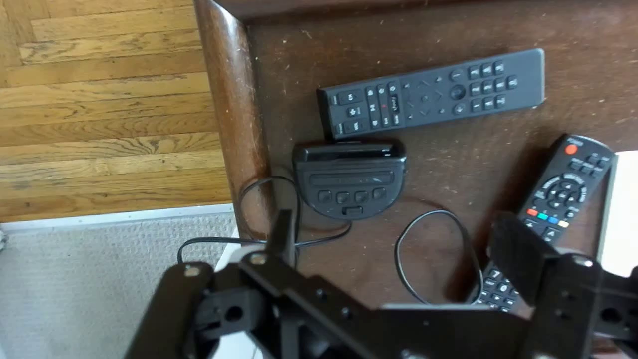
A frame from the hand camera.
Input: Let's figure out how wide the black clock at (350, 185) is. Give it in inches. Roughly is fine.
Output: 4 inches
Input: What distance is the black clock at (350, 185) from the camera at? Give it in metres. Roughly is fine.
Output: 0.31 metres
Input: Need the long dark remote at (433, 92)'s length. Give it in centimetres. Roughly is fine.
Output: 18 centimetres
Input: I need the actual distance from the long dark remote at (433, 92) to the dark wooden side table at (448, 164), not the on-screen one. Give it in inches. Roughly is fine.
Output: 3 inches
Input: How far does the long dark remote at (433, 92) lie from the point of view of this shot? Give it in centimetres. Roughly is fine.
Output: 30 centimetres
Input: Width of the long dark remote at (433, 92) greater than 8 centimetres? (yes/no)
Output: no
